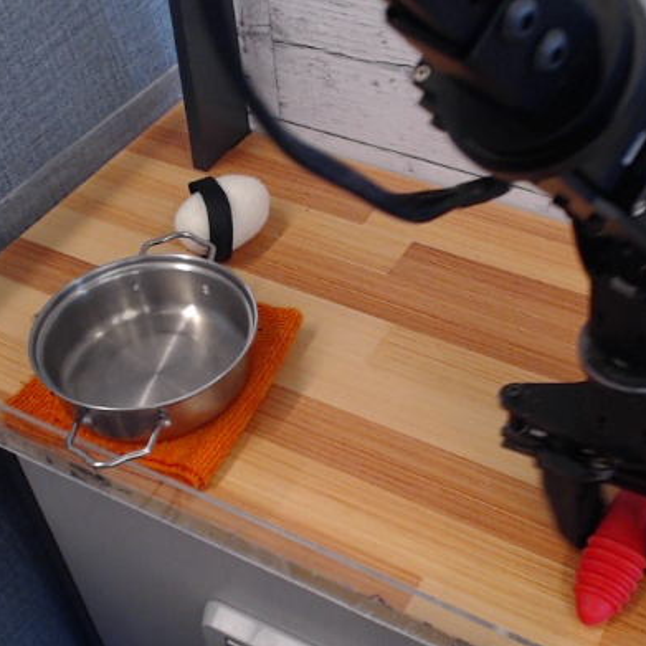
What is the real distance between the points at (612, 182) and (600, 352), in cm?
9.8
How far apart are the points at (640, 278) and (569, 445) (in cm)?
9.5
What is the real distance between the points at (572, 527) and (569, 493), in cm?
2.5
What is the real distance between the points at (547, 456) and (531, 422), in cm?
2.0
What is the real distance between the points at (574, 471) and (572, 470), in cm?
0.1
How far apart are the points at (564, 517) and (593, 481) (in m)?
0.023
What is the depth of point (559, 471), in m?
0.374
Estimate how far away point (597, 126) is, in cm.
20.2
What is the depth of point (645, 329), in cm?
30.2
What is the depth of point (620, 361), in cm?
32.1
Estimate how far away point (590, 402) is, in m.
0.342
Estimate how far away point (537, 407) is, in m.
0.372
